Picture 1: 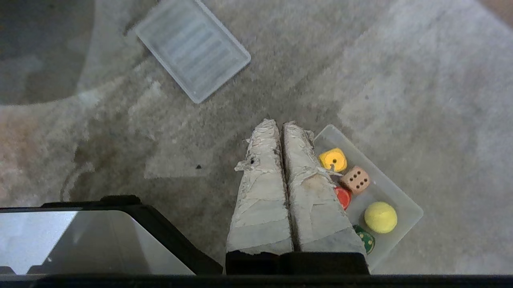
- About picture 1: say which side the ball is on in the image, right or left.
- Right.
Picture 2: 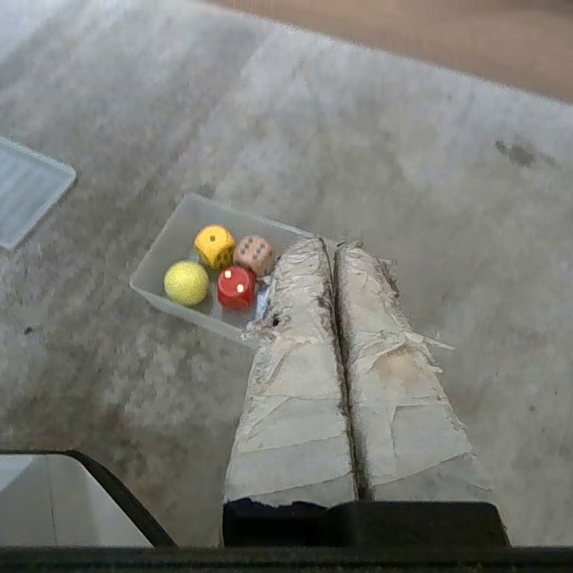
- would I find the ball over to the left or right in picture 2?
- Left.
